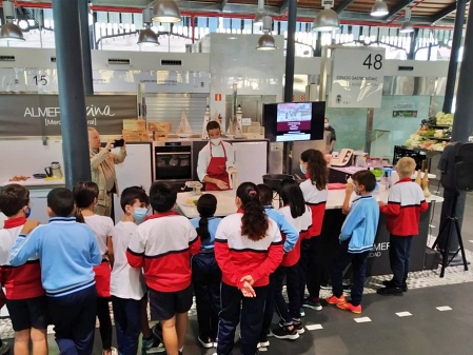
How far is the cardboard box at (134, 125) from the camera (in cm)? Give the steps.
Endpoints: (122, 124), (146, 124)
True size ≈ 30.0 cm
Size in pixels = 146 - 122 = 24 px
Focal length ≈ 410 px
Depth = focal length · true size / size in pixels = 410 · 30.0 / 24 = 512.5 cm
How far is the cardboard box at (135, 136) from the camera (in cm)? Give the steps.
Endpoints: (122, 135), (149, 135)
True size ≈ 34.3 cm
Size in pixels = 149 - 122 = 27 px
Depth = focal length · true size / size in pixels = 410 · 34.3 / 27 = 520.9 cm
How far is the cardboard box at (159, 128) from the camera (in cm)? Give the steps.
Endpoints: (147, 126), (171, 128)
True size ≈ 32.6 cm
Size in pixels = √((171 - 147)² + (128 - 126)²) = 24 px
Depth = focal length · true size / size in pixels = 410 · 32.6 / 24 = 556.9 cm
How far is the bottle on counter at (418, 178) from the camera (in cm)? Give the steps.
Endpoints: (420, 170), (419, 184)
True size ≈ 15.4 cm
Size in pixels = √((420 - 419)² + (184 - 170)²) = 14 px
Depth = focal length · true size / size in pixels = 410 · 15.4 / 14 = 451.0 cm
